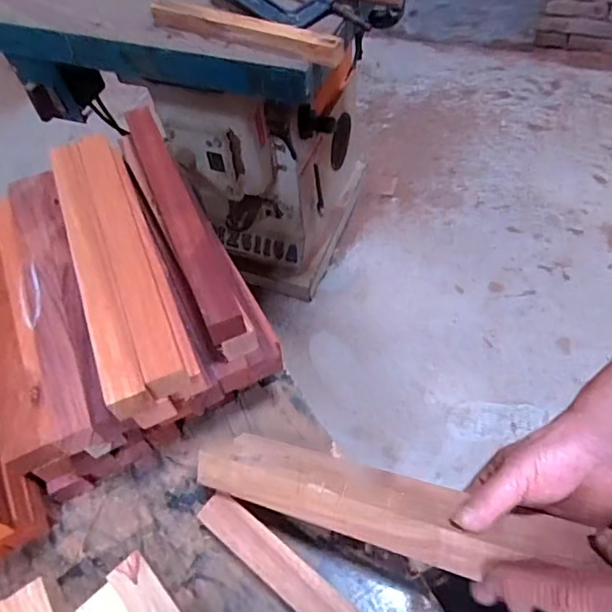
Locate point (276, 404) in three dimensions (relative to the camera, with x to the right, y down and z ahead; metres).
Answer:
(-0.029, 0.101, 0.543)

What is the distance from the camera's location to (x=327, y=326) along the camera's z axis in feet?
4.644

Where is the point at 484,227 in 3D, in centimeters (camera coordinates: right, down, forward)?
(55.5, -24.5, 161.1)

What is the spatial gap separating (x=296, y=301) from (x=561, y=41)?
5.223 ft

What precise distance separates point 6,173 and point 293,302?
1171 mm

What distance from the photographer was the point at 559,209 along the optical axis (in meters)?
1.633

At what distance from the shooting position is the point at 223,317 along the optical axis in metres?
0.432

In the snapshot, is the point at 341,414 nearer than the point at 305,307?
Yes

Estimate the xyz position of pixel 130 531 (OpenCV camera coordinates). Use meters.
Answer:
(-0.156, 0.200, 0.484)

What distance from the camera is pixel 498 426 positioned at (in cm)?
123.2

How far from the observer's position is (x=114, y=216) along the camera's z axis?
51.0 centimetres

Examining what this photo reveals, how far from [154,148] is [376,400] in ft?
2.954

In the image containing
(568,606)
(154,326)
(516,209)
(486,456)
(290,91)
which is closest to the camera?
(568,606)

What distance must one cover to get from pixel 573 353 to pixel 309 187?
80.5 centimetres

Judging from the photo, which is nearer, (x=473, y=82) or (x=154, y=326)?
(x=154, y=326)

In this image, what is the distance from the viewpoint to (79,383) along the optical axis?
0.438 metres

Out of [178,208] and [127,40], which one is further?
[127,40]

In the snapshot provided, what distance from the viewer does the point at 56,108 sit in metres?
1.015

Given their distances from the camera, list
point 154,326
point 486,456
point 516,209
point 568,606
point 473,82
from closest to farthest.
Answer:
point 568,606, point 154,326, point 486,456, point 516,209, point 473,82

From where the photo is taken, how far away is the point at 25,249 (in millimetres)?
528

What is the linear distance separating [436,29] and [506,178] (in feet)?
2.899

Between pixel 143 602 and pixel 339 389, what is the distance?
90.5 centimetres

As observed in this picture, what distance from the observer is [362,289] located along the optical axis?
1492 millimetres
